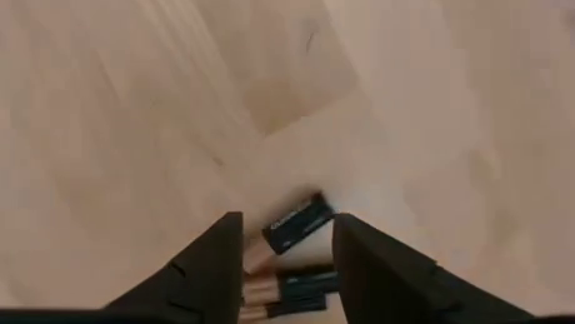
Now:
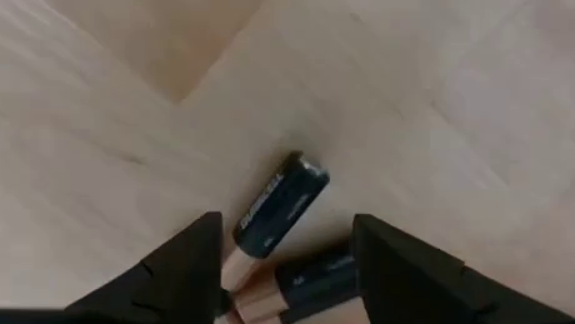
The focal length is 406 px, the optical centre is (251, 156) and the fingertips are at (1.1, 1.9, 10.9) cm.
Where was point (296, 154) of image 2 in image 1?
[320, 193]
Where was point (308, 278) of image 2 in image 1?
[299, 280]
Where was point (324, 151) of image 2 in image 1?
[336, 197]
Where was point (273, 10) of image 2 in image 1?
[339, 106]
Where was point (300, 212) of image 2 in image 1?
[314, 229]
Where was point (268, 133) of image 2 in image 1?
[308, 173]
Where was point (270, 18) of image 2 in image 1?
[336, 109]
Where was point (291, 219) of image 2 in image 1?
[306, 232]
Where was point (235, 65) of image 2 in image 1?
[306, 127]
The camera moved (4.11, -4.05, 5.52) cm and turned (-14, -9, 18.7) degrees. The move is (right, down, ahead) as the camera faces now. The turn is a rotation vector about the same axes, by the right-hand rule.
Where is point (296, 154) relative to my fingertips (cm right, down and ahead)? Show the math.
In image 1: (320, 193)
Lens distortion: small
Corrected for the turn = (320, 193) rotated by (14, 9, -18.7) degrees = (381, 58)
Shift in y = 58 - 154 = -96 px
Pixels from centre = 58 - 156 = -98 px
Depth = (focal length · move down - pixels from centre · move ahead) / shift = (406 · (-4.05) - (-98) · 5.52) / (-96) = (-1644.3 - (-540.96)) / (-96) = -1103.34 / (-96) = 11.5 cm
Right of the camera = (x - centre x) · depth / focal length = (296 - 251) · 11.5 / 406 = 1.3 cm
Down from the camera = (y - centre y) · depth / focal length = (154 - 156) · 11.5 / 406 = -0.1 cm
From the fingertips = (right, down, depth) - fingertips = (1.3, -0.1, 11.5) - (1.1, 1.9, 10.9) = (0.2, -2.0, 0.6) cm
Between the fingers? maybe
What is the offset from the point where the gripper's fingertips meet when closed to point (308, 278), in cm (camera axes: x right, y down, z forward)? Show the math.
In image 1: (299, 280)
Lens distortion: small
Corrected for the turn = (299, 280) rotated by (14, 9, -18.7) degrees = (383, 149)
Shift in y = 149 - 278 = -129 px
Pixels from centre = 149 - 156 = -7 px
Depth = (focal length · move down - pixels from centre · move ahead) / shift = (406 · (-4.05) - (-7) · 5.52) / (-129) = (-1644.3 - (-38.64)) / (-129) = -1605.66 / (-129) = 12.4 cm
Right of the camera = (x - centre x) · depth / focal length = (308 - 251) · 12.4 / 406 = 1.7 cm
Down from the camera = (y - centre y) · depth / focal length = (278 - 156) · 12.4 / 406 = 3.7 cm
From the fingertips = (right, down, depth) - fingertips = (1.7, 3.7, 12.4) - (1.1, 1.9, 10.9) = (0.6, 1.8, 1.5) cm
Between the fingers? no
